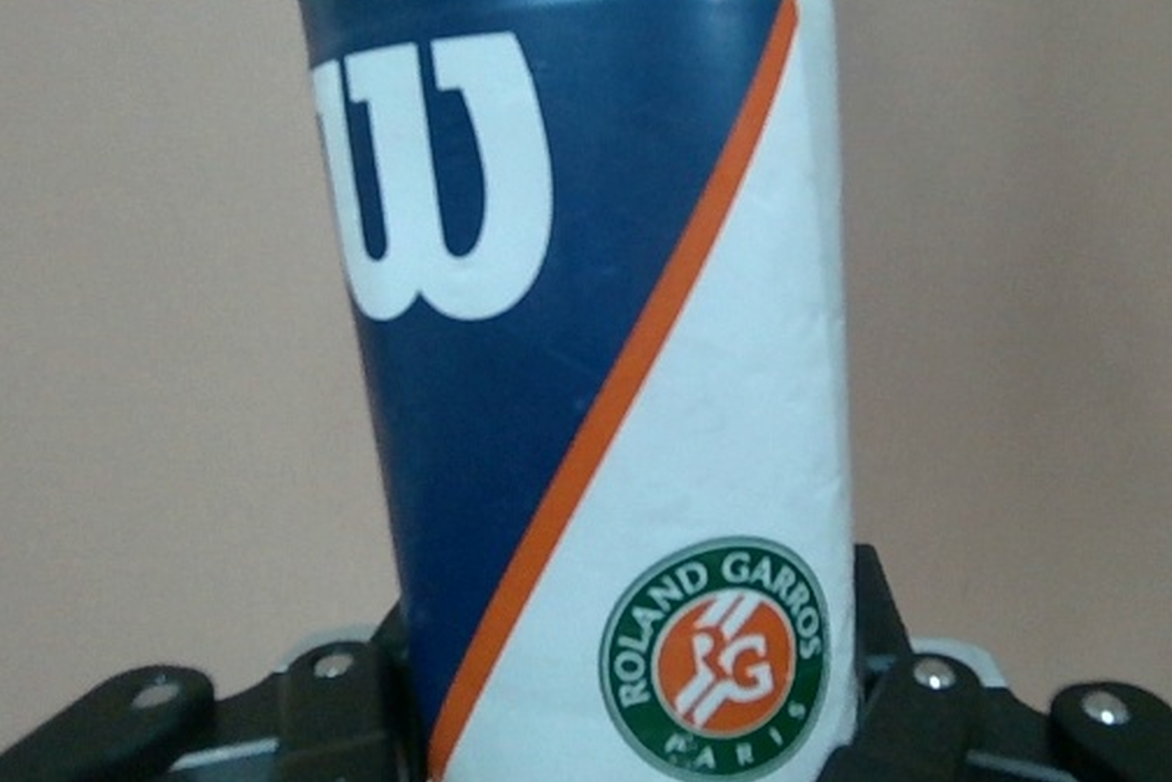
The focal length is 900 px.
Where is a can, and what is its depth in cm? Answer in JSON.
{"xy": [570, 33], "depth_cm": 8.6}
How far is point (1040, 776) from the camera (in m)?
0.10
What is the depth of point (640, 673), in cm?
9.7
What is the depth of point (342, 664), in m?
0.11
